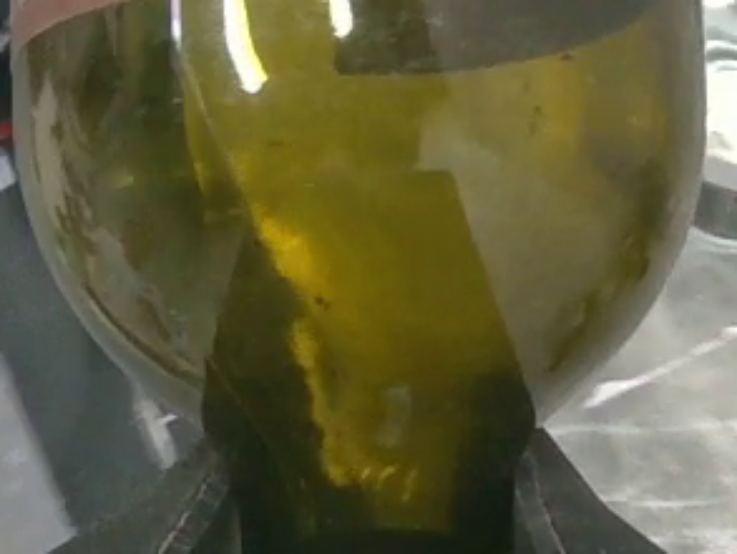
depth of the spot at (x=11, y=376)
Approximately 50.1 centimetres.
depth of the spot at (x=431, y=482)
Approximately 11.0 centimetres.
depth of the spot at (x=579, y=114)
Approximately 10.1 centimetres.
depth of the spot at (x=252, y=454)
Approximately 11.1 centimetres.
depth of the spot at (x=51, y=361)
Approximately 49.7 centimetres.
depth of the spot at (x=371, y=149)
Approximately 9.5 centimetres.
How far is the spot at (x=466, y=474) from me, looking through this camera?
Approximately 11.1 centimetres.
